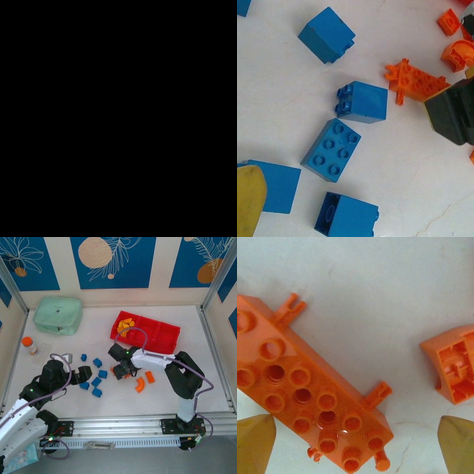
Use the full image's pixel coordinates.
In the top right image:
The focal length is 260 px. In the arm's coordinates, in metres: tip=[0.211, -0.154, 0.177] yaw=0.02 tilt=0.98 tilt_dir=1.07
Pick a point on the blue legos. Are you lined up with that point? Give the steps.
Blue legos: at (337, 148)
Where the gripper would land if lowered vertically: (290, 178)
Error right in the picture ~ 0.042 m
Error up in the picture ~ 0.025 m
Picture right, in the arm's axes = (cos(yaw), sin(yaw)) = (cos(0.02), sin(0.02)) = (1.000, 0.020)
Picture up, in the arm's axes = (-sin(yaw), cos(yaw)) = (-0.020, 1.000)
Move = error right * picture right + error up * picture up = 0.042 * (1.000, 0.020) + 0.025 * (-0.020, 1.000) = (0.042, 0.026) m
New position = tip + move = (0.211, -0.154) + (0.042, 0.026) = (0.253, -0.128) m
Length of the move = sqrt(0.042**2 + 0.026**2) = 0.049 m
Lined up (within 0.02 m)? 0.049 >= 0.02, so no
